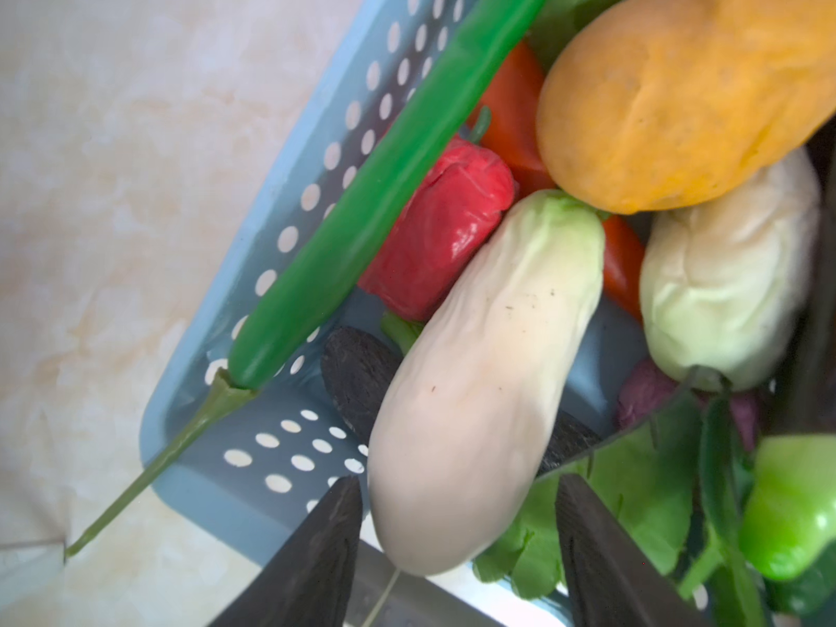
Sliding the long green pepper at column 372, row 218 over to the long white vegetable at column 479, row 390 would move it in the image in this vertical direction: down.
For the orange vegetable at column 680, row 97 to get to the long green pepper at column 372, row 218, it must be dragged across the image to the left.
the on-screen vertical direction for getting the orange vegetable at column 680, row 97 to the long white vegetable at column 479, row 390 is down
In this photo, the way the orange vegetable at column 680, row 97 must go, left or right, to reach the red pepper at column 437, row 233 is left.
